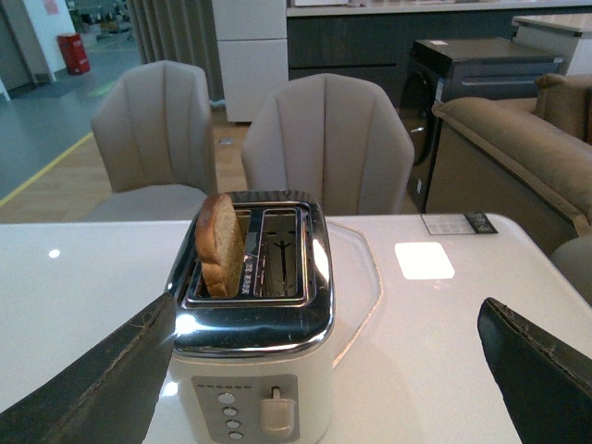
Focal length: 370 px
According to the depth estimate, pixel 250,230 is 407 mm from the camera.
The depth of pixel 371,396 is 438 mm.
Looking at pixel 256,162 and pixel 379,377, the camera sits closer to pixel 379,377.
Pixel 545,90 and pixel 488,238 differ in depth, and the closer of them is pixel 488,238.
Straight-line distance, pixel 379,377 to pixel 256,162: 733 mm.
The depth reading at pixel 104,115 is 1325 mm.
